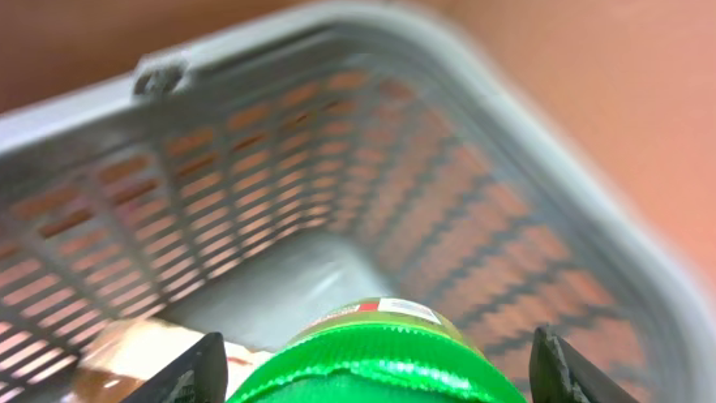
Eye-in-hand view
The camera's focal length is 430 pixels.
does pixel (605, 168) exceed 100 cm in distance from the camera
No.
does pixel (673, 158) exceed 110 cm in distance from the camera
No.
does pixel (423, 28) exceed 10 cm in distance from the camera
Yes.
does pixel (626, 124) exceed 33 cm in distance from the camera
Yes.
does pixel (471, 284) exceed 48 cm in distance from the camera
No.
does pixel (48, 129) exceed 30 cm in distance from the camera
No.
